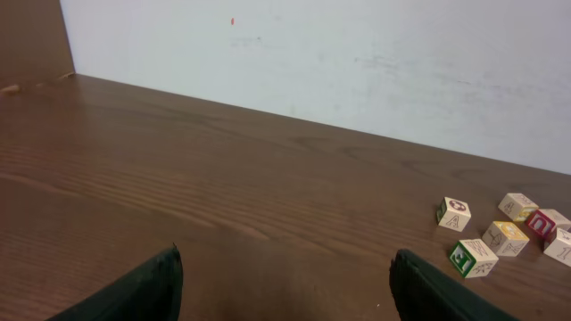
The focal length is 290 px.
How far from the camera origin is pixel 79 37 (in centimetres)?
60.3

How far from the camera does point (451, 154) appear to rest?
1.923ft

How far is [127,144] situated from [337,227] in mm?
335

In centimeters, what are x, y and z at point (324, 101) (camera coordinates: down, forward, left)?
(-12.2, 59.2, -7.4)

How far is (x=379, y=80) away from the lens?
55.5cm

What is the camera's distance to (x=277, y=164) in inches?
17.96

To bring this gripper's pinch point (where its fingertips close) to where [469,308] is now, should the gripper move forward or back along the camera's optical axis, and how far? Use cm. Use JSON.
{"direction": "back", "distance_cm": 3.6}

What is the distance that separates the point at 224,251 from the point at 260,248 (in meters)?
0.038

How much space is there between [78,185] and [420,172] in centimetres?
51.0

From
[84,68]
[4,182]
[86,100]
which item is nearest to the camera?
[4,182]

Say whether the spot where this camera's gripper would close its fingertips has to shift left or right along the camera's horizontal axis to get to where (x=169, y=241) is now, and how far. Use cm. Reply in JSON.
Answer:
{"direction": "left", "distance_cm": 12.2}

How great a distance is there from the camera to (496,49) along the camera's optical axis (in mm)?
500

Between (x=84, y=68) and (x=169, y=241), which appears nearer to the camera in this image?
(x=169, y=241)

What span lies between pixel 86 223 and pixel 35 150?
0.182 metres

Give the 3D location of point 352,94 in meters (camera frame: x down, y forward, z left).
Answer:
(-0.133, 0.576, -0.129)

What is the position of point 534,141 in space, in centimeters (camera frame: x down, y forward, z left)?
(-3.9, 56.7, -48.9)

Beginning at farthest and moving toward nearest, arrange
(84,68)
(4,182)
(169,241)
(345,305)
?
(84,68) > (4,182) > (169,241) > (345,305)

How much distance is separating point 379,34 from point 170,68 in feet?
1.380

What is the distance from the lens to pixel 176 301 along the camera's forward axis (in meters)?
0.095

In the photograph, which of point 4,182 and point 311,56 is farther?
point 311,56

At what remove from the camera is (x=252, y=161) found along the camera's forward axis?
1.488ft

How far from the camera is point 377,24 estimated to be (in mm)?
509

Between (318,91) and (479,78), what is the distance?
0.295 meters

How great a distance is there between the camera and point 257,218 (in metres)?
0.348

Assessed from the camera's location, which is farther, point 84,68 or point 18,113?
point 84,68

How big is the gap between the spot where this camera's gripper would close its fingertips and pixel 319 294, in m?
0.206

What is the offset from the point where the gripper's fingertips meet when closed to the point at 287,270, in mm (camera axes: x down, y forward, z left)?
(77, 198, -1)
